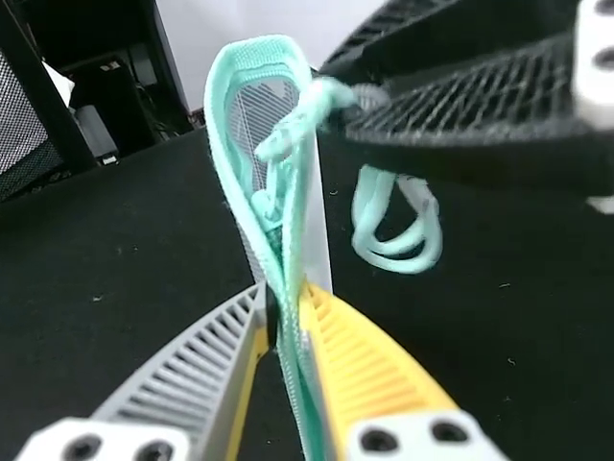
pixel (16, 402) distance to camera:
0.345 meters
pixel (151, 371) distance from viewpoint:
0.091 meters
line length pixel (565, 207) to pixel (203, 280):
0.310 meters
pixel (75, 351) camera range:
0.367 meters
